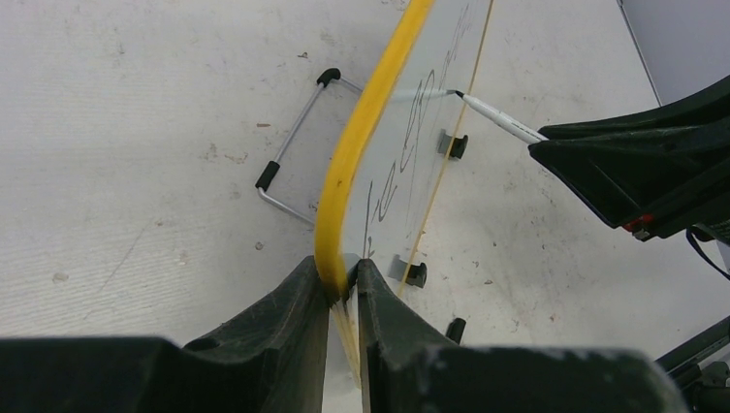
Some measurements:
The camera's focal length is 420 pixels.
The distance of the surface at (682, 182) from the surface at (14, 167) is about 17.2 inches.
Along the optical axis, the surface at (441, 262) is offset behind the surface at (109, 326) by 5.7 inches.
The z-distance from the camera to the surface at (469, 230) is 17.8 inches.
The surface at (342, 169) appears at a camera distance of 3.9 inches.
Of the surface at (336, 238) and the surface at (682, 182), the shallower in depth is the surface at (336, 238).
The distance between the lens and the surface at (14, 167) is 11.0 inches.
The distance of the surface at (469, 230) from the surface at (336, 238) is about 14.5 inches.
